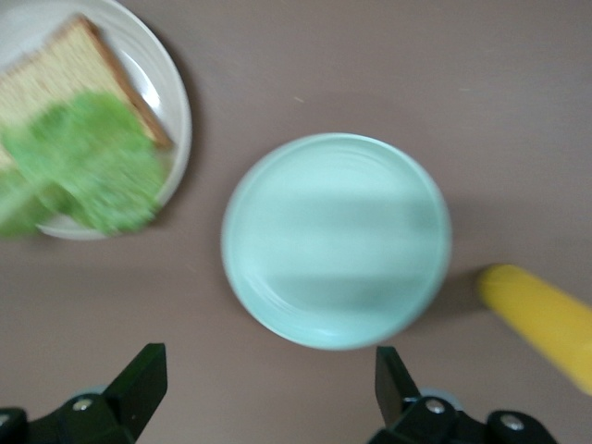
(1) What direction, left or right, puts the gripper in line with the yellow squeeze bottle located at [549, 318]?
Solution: Right
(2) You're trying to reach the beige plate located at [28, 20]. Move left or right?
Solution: Left
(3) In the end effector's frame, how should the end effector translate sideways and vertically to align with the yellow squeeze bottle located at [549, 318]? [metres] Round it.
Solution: 0.19 metres right / 0.02 metres down
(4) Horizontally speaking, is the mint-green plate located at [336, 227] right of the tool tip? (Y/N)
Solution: Y
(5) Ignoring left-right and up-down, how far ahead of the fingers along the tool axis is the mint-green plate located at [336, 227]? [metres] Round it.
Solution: 0.18 metres
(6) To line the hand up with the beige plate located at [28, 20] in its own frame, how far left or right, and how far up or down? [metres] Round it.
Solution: 0.20 metres left / 0.21 metres up
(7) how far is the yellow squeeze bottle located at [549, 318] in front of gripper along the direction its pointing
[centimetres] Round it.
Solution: 9 centimetres
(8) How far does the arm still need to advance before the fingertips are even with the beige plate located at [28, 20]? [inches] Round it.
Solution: 6 inches
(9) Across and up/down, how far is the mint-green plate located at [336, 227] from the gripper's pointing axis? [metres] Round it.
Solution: 0.05 metres right / 0.04 metres up
